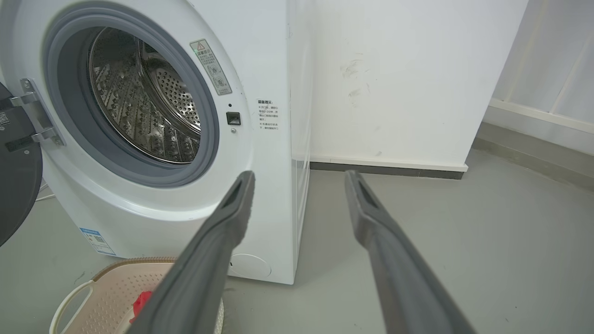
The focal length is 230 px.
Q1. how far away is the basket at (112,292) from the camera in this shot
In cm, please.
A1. 51.5 cm.

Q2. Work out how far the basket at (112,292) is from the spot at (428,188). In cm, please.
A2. I'd say 111.1 cm.

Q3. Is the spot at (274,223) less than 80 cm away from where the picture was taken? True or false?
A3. true

